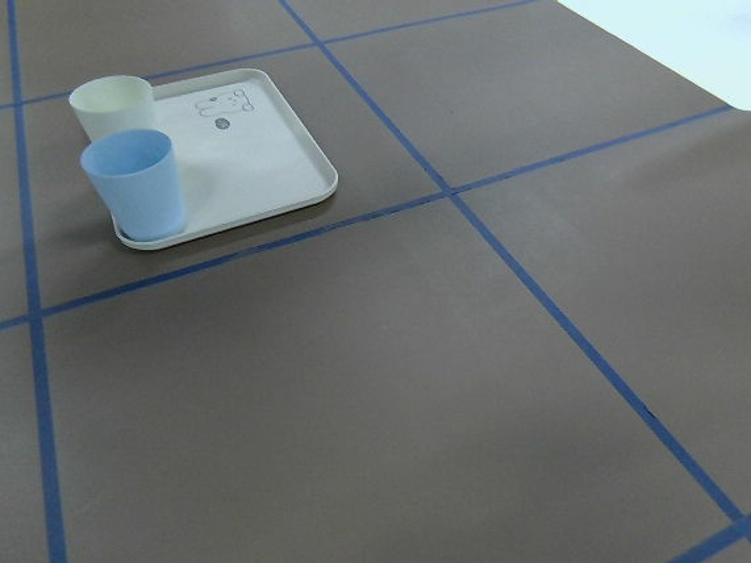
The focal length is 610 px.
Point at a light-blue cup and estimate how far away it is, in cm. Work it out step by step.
Location: (129, 165)
Edge pixels: (122, 131), (143, 240)
Span in the image = sqrt((143 - 122)**2 + (240 - 131)**2) = 111 px
Physical span ~ 10.1 cm
Distance from the camera = focal length * physical span / span in the image = 610 * 10.1 / 111 = 55.5 cm
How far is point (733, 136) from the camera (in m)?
0.709
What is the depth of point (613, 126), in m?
0.724
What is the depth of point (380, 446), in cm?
43.0
